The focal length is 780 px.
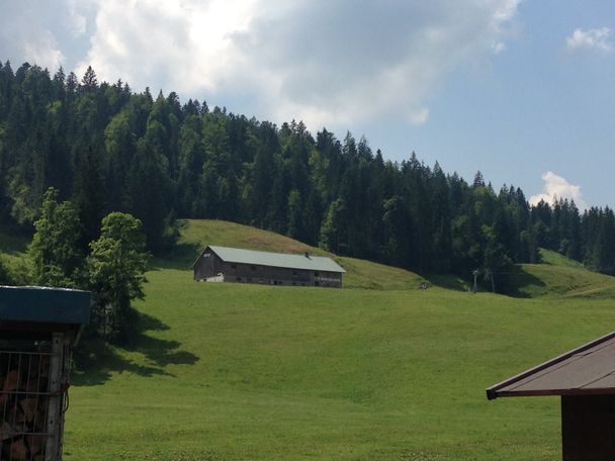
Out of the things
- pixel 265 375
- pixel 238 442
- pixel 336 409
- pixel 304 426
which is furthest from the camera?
pixel 265 375

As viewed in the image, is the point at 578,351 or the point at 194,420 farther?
the point at 194,420

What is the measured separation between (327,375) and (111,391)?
16.4m

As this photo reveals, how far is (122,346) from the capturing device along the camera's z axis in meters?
67.2

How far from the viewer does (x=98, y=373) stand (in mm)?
59656

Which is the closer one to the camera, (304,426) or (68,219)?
(304,426)

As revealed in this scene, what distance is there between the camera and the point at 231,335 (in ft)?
235

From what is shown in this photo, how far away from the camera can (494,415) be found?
43.3 m

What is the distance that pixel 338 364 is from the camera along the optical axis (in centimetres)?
6241

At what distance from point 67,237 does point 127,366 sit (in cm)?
1629

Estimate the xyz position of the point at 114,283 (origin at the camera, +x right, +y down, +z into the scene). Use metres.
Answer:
(-16.80, 4.63, 67.69)

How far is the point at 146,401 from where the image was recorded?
47438 millimetres

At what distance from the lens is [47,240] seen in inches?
2781

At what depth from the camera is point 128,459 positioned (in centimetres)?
2673

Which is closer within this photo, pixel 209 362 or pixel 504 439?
pixel 504 439

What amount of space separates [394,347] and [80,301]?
186ft

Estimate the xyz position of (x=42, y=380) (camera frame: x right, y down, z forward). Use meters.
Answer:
(-3.73, 2.12, 10.95)

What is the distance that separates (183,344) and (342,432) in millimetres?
35411

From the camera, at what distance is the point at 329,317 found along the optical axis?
3115 inches

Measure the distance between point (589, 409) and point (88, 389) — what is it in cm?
4673

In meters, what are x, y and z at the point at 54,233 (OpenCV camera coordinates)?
(-23.20, 0.23, 71.06)

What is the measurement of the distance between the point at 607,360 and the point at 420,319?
64.1 metres

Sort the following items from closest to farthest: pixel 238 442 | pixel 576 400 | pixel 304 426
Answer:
pixel 576 400, pixel 238 442, pixel 304 426
